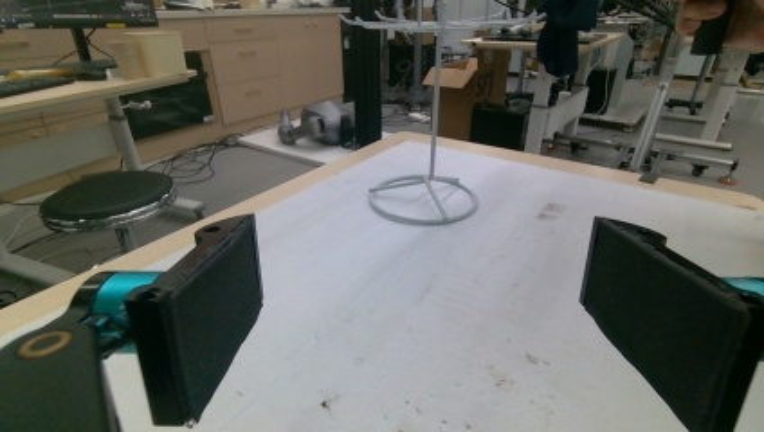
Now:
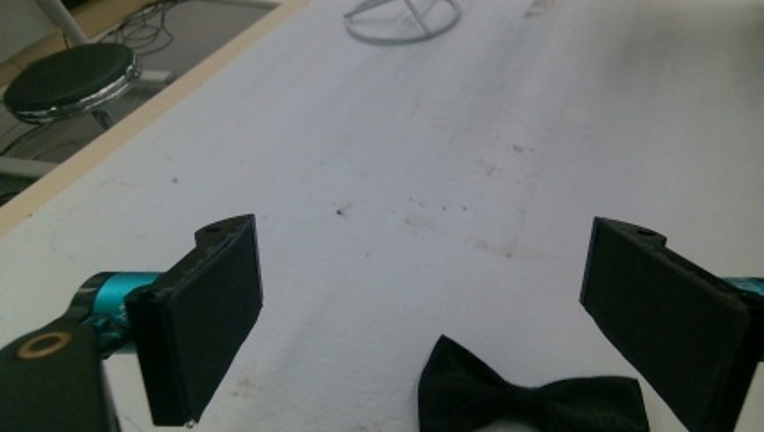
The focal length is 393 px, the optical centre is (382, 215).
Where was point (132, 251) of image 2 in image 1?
hidden
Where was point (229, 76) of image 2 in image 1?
hidden
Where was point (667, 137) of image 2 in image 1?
hidden
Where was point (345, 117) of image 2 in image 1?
[351, 290]
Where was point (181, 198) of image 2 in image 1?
hidden
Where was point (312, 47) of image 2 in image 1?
[334, 213]
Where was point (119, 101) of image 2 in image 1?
[145, 223]
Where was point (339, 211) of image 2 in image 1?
[324, 401]
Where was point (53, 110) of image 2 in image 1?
[80, 222]
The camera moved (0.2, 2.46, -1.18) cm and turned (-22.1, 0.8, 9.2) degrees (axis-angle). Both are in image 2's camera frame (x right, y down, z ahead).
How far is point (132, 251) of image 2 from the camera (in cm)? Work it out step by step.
In image 1: hidden, so can't triangulate
Depth by eye ≈ 28.7 cm
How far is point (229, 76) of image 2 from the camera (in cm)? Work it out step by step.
In image 1: hidden, so can't triangulate
Depth by eye ≈ 43.1 cm
